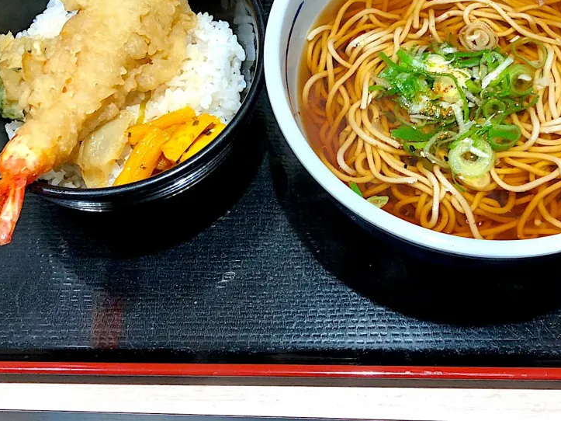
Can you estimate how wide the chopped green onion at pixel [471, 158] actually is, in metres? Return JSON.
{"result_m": 0.019}
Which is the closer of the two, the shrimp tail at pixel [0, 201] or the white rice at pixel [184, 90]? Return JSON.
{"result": "shrimp tail"}
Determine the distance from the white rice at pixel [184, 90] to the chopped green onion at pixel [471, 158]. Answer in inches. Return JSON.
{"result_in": 6.0}
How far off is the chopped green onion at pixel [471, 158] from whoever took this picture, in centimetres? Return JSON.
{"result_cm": 41.4}
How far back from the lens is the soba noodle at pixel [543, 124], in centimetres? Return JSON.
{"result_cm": 42.7}
